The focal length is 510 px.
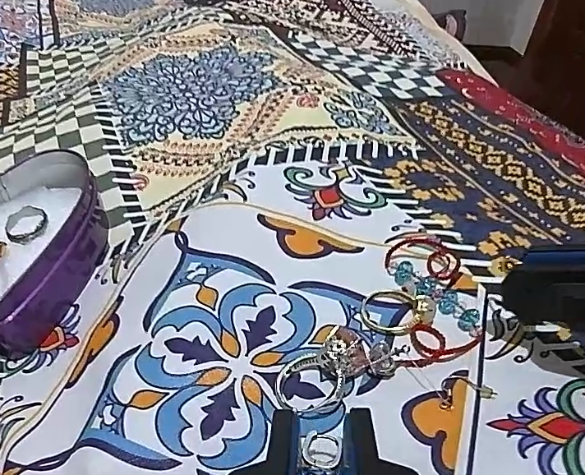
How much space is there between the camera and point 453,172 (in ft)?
0.922

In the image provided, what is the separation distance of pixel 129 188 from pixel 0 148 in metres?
0.108

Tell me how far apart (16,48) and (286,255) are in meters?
0.427

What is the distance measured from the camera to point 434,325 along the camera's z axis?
16.9 cm

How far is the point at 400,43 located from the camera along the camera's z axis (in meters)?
0.568

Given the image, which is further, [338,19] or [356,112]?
[338,19]

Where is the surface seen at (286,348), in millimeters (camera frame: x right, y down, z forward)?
(-2, 36, 161)

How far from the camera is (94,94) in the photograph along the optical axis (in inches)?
13.09

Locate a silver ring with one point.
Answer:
(322, 450)

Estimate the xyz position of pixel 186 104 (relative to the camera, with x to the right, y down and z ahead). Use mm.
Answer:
(-70, -88, 321)

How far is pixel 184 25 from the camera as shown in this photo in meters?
0.425

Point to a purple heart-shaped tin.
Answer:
(20,253)

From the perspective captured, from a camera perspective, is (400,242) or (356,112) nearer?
(400,242)

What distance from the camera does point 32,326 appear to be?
18.9cm

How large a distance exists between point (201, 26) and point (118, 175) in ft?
0.684

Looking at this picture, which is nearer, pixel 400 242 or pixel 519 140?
pixel 400 242

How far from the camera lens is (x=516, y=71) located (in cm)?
203.1

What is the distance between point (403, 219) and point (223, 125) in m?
0.134

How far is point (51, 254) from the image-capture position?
0.192 metres
